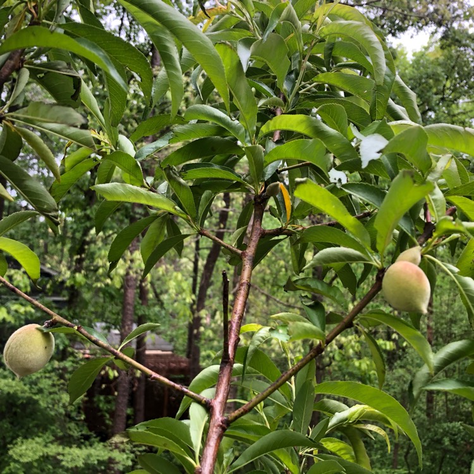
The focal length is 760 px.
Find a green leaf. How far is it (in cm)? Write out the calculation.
Location: (375, 403)
Opposite edges: (324, 382), (420, 442)
Apparent size = sqrt((420 - 324)^2 + (442 - 382)^2) = 113 px
Physical size: about 9.9 cm
Distance = focal length * physical size / apparent size = 760 * 9.9 / 113 = 66.6 cm
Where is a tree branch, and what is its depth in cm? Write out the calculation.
Location: (309, 354)
Opposite edges: (227, 425), (383, 273)
Apparent size = sqrt((383 - 227)^2 + (425 - 273)^2) = 218 px
Physical size: about 17.7 cm
Distance = focal length * physical size / apparent size = 760 * 17.7 / 218 = 61.7 cm
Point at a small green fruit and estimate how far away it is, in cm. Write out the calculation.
Location: (28, 350)
Opposite edges: (10, 370), (45, 332)
Apparent size = sqrt((45 - 10)^2 + (370 - 332)^2) = 52 px
Physical size: about 4.7 cm
Distance = focal length * physical size / apparent size = 760 * 4.7 / 52 = 68.7 cm
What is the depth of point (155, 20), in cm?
60.5
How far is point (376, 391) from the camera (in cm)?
66.4
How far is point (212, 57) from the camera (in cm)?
60.6
